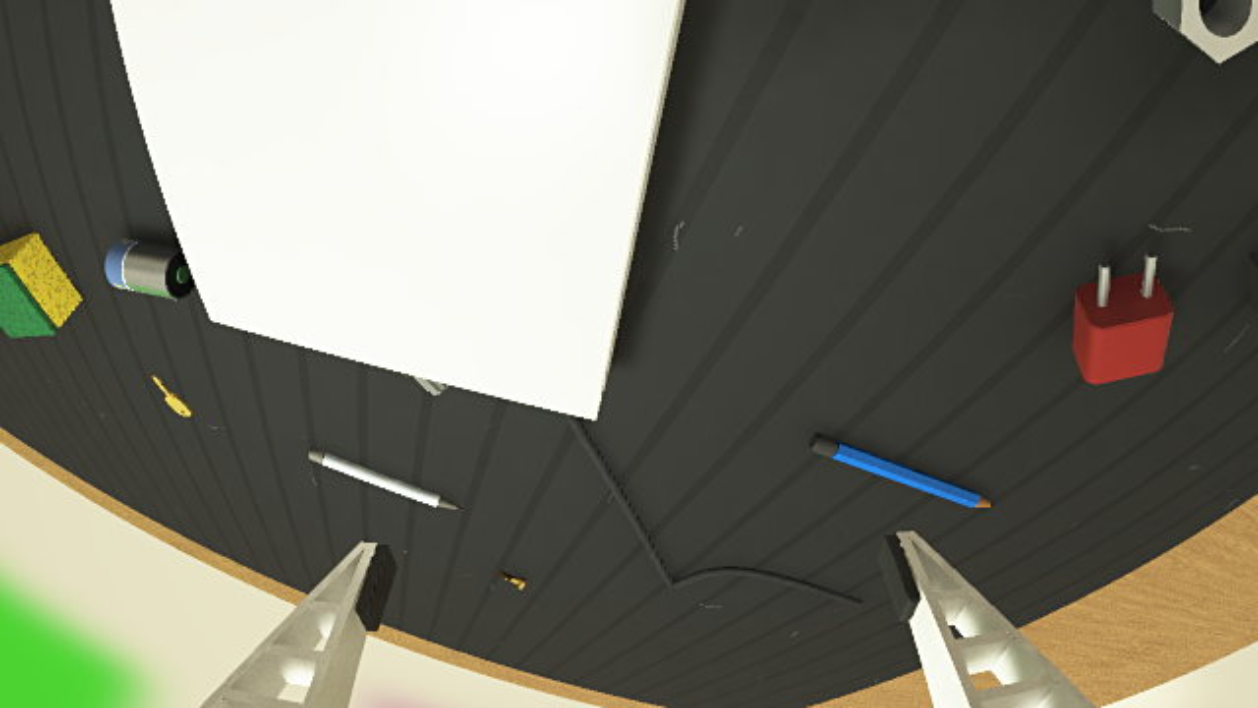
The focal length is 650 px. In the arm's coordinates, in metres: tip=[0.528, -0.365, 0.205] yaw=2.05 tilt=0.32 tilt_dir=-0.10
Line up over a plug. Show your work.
Plug: pixel (1121, 325)
Where the gripper would land: (705, 156)
Offset right in the image ~ 0.153 m
Offset up in the image ~ -0.026 m
Image right, in the arm's axes = (cos(yaw), sin(yaw)) = (cos(2.05), sin(2.05)) = (-0.461, 0.887)
Image up, in the arm's axes = (-sin(yaw), cos(yaw)) = (-0.887, -0.461)
Move = offset right * image right + offset up * image up = 0.153 * (-0.461, 0.887) + (-0.026) * (-0.887, -0.461) = (-0.047, 0.148) m
New position = tip + move = (0.528, -0.365) + (-0.047, 0.148) = (0.481, -0.217) m
Distance to move = sqrt((-0.047)**2 + 0.148**2) = 0.155 m
Lined up to begin with (within 0.02 m)? 0.155 >= 0.02, so no
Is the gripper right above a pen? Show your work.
Pen: pixel (380, 478)
Where the gripper would land: (705, 156)
Offset right in the image ~ -0.191 m
Offset up in the image ~ -0.235 m
Image right, in the arm's axes = (cos(yaw), sin(yaw)) = (cos(2.05), sin(2.05)) = (-0.461, 0.887)
Image up, in the arm's axes = (-sin(yaw), cos(yaw)) = (-0.887, -0.461)
Move = offset right * image right + offset up * image up = -0.191 * (-0.461, 0.887) + (-0.235) * (-0.887, -0.461) = (0.296, -0.061) m
New position = tip + move = (0.528, -0.365) + (0.296, -0.061) = (0.824, -0.426) m
Distance to move = sqrt(0.296**2 + (-0.061)**2) = 0.302 m
Lined up (within 0.02 m)? 0.302 >= 0.02, so no
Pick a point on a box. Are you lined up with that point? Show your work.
Box: pixel (411, 174)
Where the gripper would land: (705, 156)
Offset right in the image ~ -0.085 m
Offset up in the image ~ 0.007 m (measured in the arm's xy plane; from this camera angle, the point appears below the landing spot)
Image right, in the arm's axes = (cos(yaw), sin(yaw)) = (cos(2.05), sin(2.05)) = (-0.461, 0.887)
Image up, in the arm's axes = (-sin(yaw), cos(yaw)) = (-0.887, -0.461)
Move = offset right * image right + offset up * image up = -0.085 * (-0.461, 0.887) + 0.007 * (-0.887, -0.461) = (0.033, -0.079) m
New position = tip + move = (0.528, -0.365) + (0.033, -0.079) = (0.561, -0.444) m
Distance to move = sqrt(0.033**2 + (-0.079)**2) = 0.086 m
Lined up (within 0.02 m)? 0.086 >= 0.02, so no
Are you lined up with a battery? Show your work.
Battery: pixel (150, 268)
Where the gripper would land: (705, 156)
Offset right in the image ~ -0.256 m
Offset up in the image ~ -0.048 m
Image right, in the arm's axes = (cos(yaw), sin(yaw)) = (cos(2.05), sin(2.05)) = (-0.461, 0.887)
Image up, in the arm's axes = (-sin(yaw), cos(yaw)) = (-0.887, -0.461)
Move = offset right * image right + offset up * image up = -0.256 * (-0.461, 0.887) + (-0.048) * (-0.887, -0.461) = (0.161, -0.205) m
New position = tip + move = (0.528, -0.365) + (0.161, -0.205) = (0.689, -0.570) m
Distance to move = sqrt(0.161**2 + (-0.205)**2) = 0.261 m
Lined up (within 0.02 m)? 0.261 >= 0.02, so no
